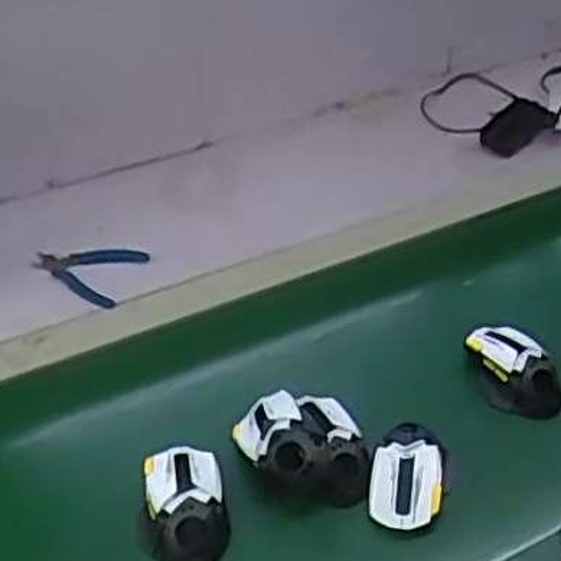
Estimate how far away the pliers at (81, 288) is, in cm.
96.7
